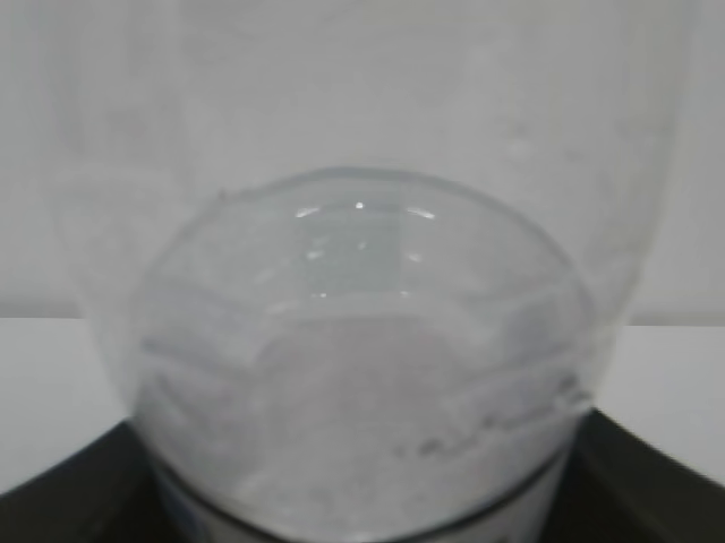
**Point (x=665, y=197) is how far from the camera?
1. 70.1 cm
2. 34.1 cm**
2.

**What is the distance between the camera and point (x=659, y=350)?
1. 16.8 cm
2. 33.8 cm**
2.

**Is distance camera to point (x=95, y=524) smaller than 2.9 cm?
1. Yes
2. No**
2.

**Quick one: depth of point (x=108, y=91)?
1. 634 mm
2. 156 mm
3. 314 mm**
3.

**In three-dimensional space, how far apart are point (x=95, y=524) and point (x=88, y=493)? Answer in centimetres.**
0.5 cm.

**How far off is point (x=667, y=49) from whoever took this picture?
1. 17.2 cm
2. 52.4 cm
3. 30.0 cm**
3.

